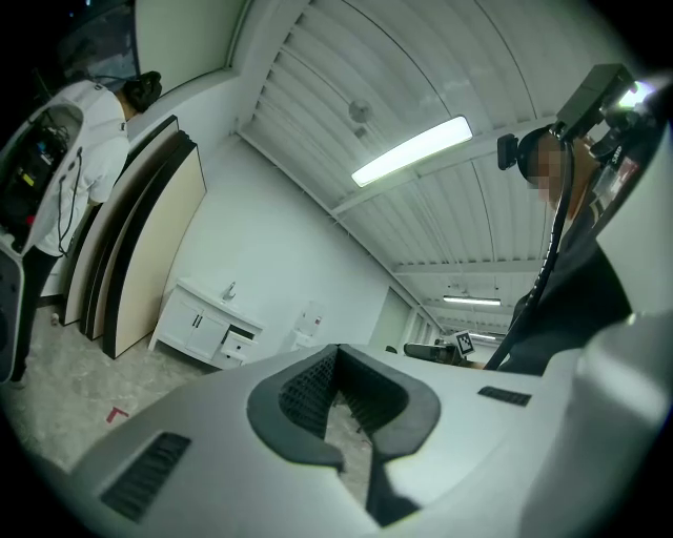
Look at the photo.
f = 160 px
Q: Along the viewing direction, how far away is point x=340, y=176?
A: 2.13 meters
Q: Can you tell how far point x=274, y=182 is from the camera?
A: 2.23 meters
Q: For my depth test, please say which of point x=419, y=283 and point x=217, y=195 is the farther object.
A: point x=419, y=283
Q: depth of point x=457, y=230
A: 1.96 meters
Q: I need the actual distance from point x=361, y=204 to point x=340, y=176, not the on-screen one.
A: 0.57 meters
Q: please estimate depth for point x=290, y=259
A: 2.37 meters
Q: Guess how far point x=361, y=204 is from the lens.
A: 2.46 meters
